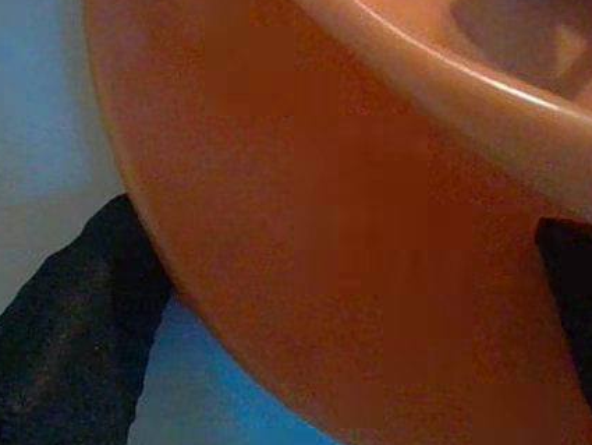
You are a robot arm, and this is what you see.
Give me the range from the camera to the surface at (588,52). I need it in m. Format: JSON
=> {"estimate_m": 0.118}
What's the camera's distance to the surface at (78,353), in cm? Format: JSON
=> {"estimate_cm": 6.7}
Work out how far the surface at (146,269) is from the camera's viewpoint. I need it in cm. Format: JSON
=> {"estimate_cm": 8.0}
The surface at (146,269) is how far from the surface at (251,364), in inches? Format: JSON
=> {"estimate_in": 0.8}
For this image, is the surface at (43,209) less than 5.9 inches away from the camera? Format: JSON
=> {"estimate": true}
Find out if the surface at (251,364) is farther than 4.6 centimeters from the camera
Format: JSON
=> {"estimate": true}
